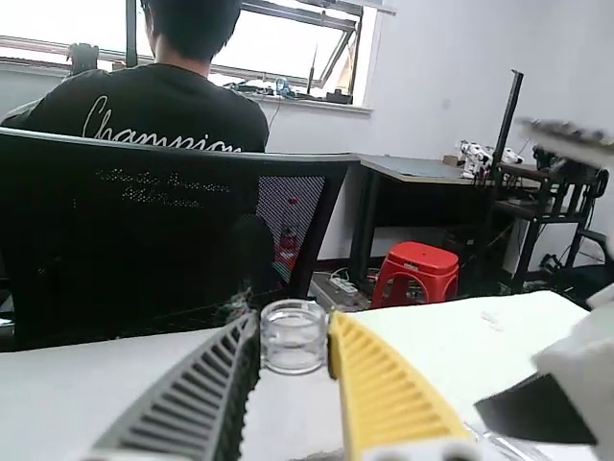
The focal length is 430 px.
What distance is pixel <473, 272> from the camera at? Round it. 1.97 m.
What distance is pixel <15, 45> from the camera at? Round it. 1.52 m.
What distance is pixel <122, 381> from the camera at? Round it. 0.40 m.
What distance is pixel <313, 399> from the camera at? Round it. 0.40 m.
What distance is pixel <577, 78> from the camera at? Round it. 2.32 m.
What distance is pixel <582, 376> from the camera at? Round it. 0.14 m.
